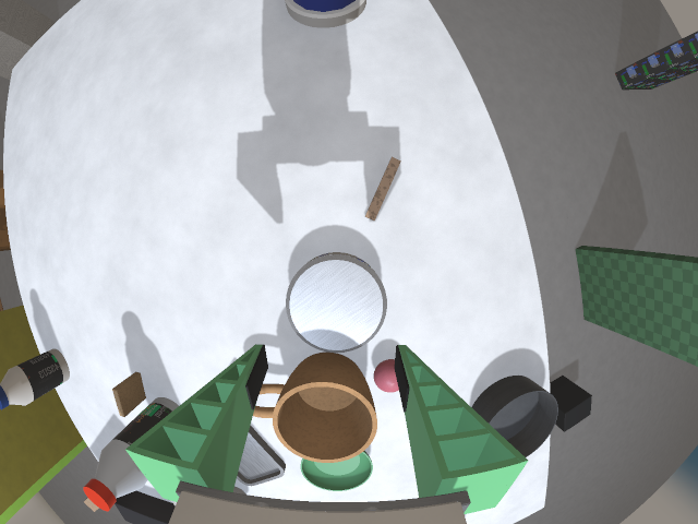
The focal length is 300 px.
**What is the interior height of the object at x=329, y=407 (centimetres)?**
about 7.1 cm

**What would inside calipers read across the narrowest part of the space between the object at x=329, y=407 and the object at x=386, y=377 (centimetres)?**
about 0.7 cm

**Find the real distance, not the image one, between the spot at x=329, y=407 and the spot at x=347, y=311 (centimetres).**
about 12.1 cm

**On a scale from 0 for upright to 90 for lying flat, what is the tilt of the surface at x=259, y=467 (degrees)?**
about 90°

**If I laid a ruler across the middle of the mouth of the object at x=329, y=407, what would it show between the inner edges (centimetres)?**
about 7.6 cm

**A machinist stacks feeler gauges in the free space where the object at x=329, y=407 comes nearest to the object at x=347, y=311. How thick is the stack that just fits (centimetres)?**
about 0.8 cm

